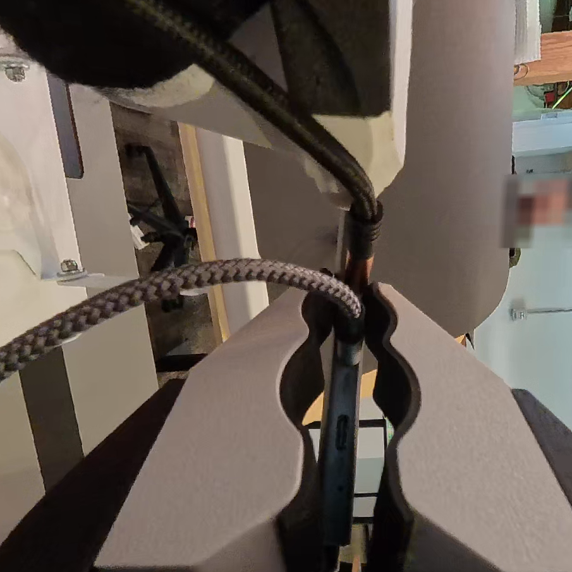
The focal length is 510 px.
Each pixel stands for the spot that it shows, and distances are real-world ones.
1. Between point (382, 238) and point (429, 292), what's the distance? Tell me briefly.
roughly 71 millimeters
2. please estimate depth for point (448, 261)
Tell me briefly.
Roughly 401 millimeters from the viewpoint.
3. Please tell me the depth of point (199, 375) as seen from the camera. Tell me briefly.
Estimated at 98 millimeters.
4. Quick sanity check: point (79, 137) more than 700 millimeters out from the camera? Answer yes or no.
no
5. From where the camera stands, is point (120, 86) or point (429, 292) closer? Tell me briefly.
Point (120, 86) is the nearer one.
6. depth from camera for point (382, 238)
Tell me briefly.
Approximately 351 millimeters.
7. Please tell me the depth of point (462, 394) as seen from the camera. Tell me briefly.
Approximately 87 millimeters.
